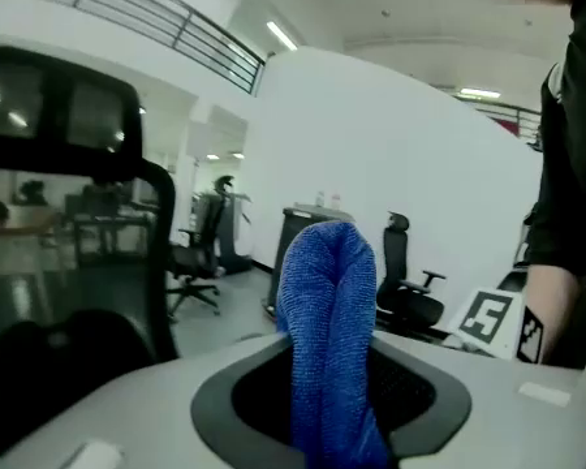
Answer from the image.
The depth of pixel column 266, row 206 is 284.7 cm.
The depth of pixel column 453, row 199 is 144.1 cm.
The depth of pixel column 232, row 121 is 315.7 cm.
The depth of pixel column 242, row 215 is 272.4 cm.
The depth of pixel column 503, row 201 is 115.8 cm.
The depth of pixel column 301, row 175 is 246.4 cm.
